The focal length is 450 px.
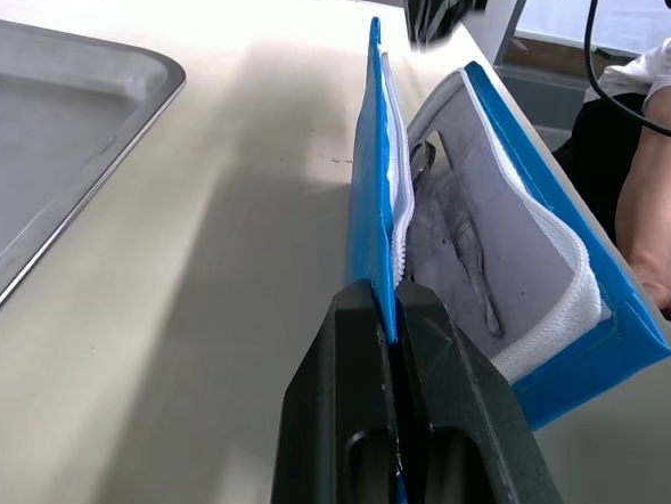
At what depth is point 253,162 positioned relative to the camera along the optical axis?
251mm

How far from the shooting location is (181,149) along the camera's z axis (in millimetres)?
252

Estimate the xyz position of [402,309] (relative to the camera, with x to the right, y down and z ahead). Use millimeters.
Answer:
(11, 10, 77)

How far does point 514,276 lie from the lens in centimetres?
11.1

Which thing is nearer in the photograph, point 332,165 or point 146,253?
point 146,253

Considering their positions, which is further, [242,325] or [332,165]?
[332,165]

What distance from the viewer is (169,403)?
5.52 inches

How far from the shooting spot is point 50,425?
13.1 cm

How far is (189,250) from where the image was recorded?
0.631ft

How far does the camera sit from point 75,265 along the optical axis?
0.178m

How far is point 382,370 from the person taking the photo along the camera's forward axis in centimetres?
6.5

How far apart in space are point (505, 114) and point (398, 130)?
52 millimetres

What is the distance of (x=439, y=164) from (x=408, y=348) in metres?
0.124

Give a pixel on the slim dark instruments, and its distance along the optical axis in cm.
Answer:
(468,249), 13.3 cm

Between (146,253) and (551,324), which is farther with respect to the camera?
(146,253)

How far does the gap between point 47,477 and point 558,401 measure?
0.134 m

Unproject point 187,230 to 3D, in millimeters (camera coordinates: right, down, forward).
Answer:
(-66, -10, 202)

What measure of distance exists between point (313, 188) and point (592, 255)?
0.160 m
